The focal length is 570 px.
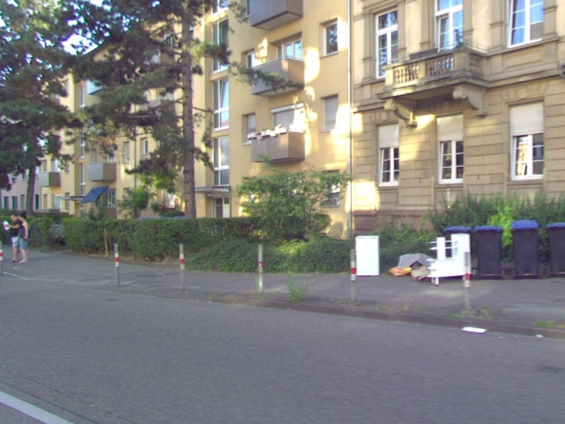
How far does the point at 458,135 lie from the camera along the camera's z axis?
663 inches

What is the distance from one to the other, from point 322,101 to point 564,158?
32.8 ft

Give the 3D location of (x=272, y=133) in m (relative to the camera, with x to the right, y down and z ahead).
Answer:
(-0.34, -2.95, 22.21)

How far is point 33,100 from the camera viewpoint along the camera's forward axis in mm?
36713

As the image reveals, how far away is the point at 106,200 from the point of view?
1544 inches

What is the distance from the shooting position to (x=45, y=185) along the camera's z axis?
1799 inches

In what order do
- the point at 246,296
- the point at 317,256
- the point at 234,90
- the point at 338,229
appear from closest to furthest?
1. the point at 246,296
2. the point at 317,256
3. the point at 338,229
4. the point at 234,90

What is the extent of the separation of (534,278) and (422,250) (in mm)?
2800

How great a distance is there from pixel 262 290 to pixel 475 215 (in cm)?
584

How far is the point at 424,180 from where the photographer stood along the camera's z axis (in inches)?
692

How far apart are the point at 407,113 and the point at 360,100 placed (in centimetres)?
270

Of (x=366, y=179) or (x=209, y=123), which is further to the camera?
(x=209, y=123)

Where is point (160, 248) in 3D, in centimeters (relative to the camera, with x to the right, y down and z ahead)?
(-328, 98, 1612)

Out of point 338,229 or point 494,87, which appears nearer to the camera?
point 494,87

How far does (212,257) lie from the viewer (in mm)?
15432

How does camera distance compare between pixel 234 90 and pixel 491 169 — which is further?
pixel 234 90

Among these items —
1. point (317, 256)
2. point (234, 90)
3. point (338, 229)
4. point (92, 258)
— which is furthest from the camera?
point (234, 90)

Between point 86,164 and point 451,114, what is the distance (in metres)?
30.6

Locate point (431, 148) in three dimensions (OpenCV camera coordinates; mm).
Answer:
(4708, -1935, 17374)

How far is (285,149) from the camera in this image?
2182 centimetres

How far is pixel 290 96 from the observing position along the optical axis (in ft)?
75.3

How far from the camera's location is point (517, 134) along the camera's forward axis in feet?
50.1

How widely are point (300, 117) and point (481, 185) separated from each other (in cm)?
898
